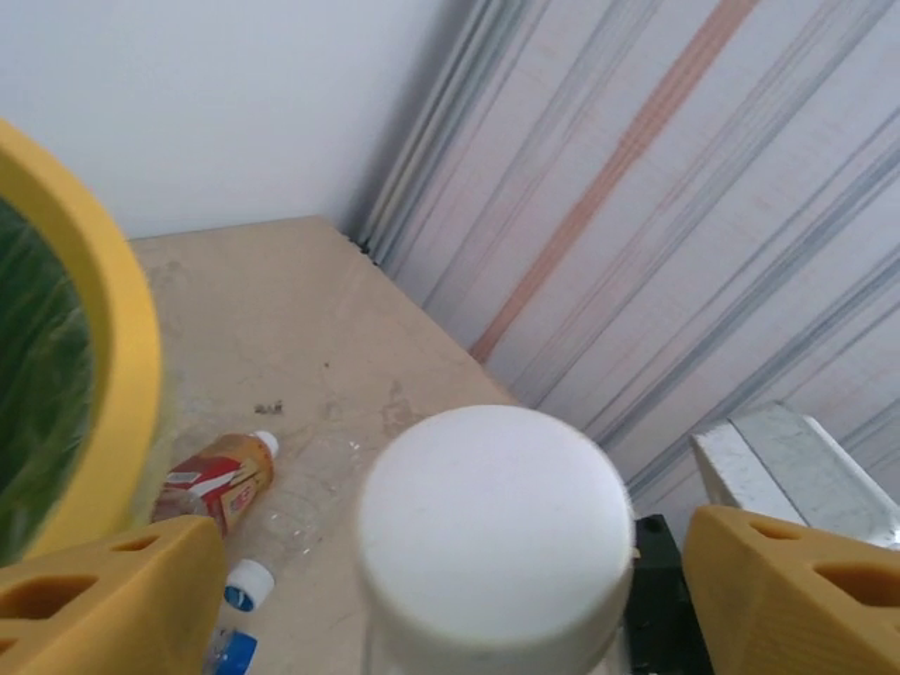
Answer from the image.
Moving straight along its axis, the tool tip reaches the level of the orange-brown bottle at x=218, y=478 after 23.8 centimetres.
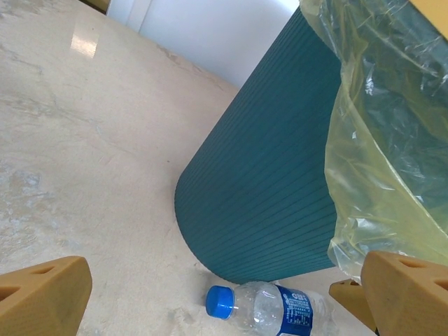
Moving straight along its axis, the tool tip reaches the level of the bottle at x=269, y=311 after 11.7 centimetres.
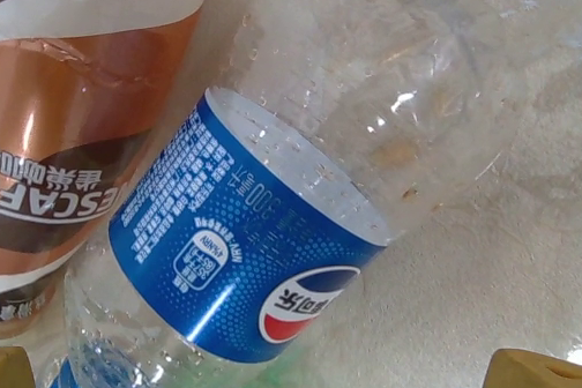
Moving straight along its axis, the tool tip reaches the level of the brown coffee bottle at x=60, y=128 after 3.8 centimetres.
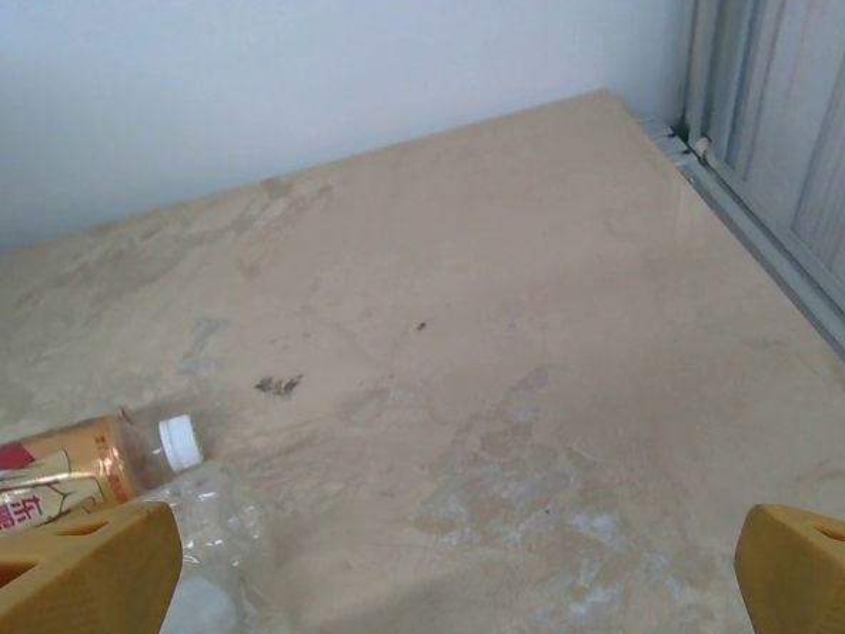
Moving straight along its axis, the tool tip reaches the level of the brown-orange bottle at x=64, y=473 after 14.6 centimetres.
